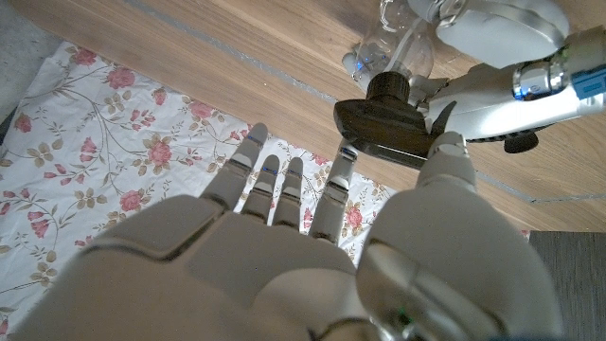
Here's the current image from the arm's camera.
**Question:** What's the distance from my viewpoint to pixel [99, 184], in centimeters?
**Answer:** 51.6

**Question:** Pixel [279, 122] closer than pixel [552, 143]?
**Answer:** no

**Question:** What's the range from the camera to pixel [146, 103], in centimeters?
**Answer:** 56.3

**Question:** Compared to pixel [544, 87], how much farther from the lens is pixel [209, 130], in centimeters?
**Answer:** 45.4

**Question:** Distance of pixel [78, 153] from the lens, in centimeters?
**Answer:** 50.8

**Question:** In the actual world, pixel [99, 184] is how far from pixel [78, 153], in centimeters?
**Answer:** 8.2

